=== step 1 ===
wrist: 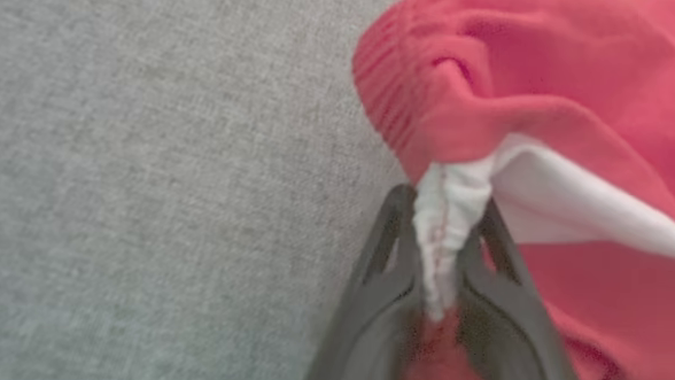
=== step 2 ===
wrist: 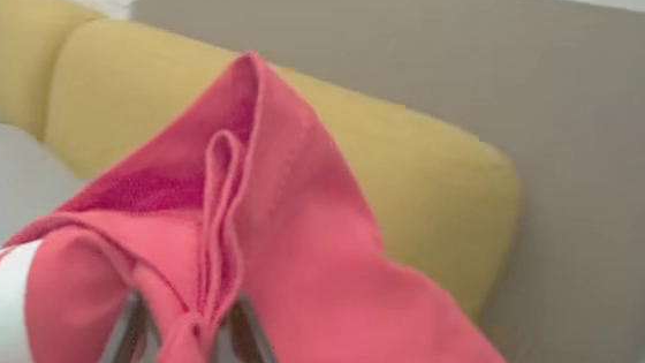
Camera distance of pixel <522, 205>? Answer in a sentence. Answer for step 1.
The camera is separated from pixel <522, 205> by 10.3 centimetres.
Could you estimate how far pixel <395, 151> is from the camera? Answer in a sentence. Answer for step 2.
Measured from the camera, pixel <395, 151> is 79.3 centimetres away.
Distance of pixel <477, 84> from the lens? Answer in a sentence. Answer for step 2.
Looking through the camera, pixel <477, 84> is about 104.1 centimetres away.
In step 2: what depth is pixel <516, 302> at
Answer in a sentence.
Looking through the camera, pixel <516, 302> is about 96.5 centimetres away.
